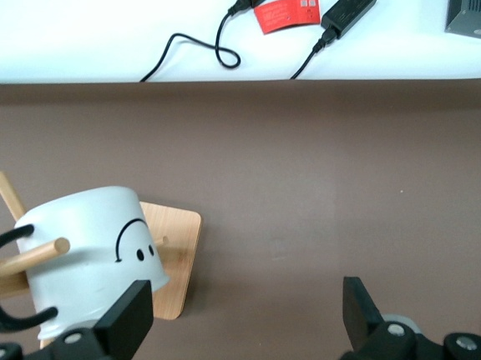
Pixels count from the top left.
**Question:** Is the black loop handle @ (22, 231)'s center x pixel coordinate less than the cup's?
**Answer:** yes

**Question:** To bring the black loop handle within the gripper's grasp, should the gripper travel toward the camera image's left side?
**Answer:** yes

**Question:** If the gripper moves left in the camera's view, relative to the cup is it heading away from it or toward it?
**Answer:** toward it

